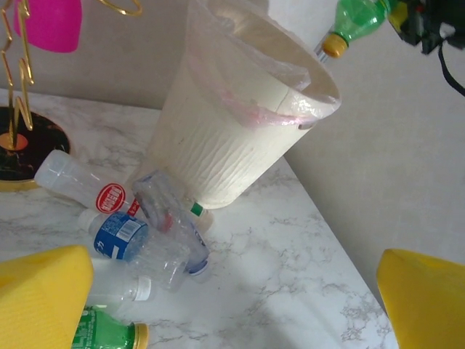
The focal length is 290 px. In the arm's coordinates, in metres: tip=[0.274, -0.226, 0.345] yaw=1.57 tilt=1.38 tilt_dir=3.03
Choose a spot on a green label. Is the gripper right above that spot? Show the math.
Green label: pixel (84, 337)
Going straight down, the gripper lands: below the picture
Error right in the picture ~ -0.014 m
Error up in the picture ~ 0.046 m
Picture right, in the arm's axes = (cos(yaw), sin(yaw)) = (cos(1.57), sin(1.57)) = (0.001, 1.000)
Picture up, in the arm's axes = (-sin(yaw), cos(yaw)) = (-1.000, 0.001)
Move = error right * picture right + error up * picture up = -0.014 * (0.001, 1.000) + 0.046 * (-1.000, 0.001) = (-0.046, -0.014) m
Target = tip + move = (0.274, -0.226) + (-0.046, -0.014) = (0.228, -0.240) m
Distance to move = sqrt((-0.046)**2 + (-0.014)**2) = 0.048 m
Lined up (within 0.02 m)? 0.048 >= 0.02, so no
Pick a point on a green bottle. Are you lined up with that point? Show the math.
Green bottle: pixel (359, 17)
Going straight down, the gripper lands: below the picture
Error right in the picture ~ 0.134 m
Error up in the picture ~ 0.344 m
Picture right, in the arm's axes = (cos(yaw), sin(yaw)) = (cos(1.57), sin(1.57)) = (0.001, 1.000)
Picture up, in the arm's axes = (-sin(yaw), cos(yaw)) = (-1.000, 0.001)
Move = error right * picture right + error up * picture up = 0.134 * (0.001, 1.000) + 0.344 * (-1.000, 0.001) = (-0.344, 0.134) m
Target = tip + move = (0.274, -0.226) + (-0.344, 0.134) = (-0.070, -0.092) m
Distance to move = sqrt((-0.344)**2 + 0.134**2) = 0.369 m
Lined up (within 0.02 m)? 0.369 >= 0.02, so no
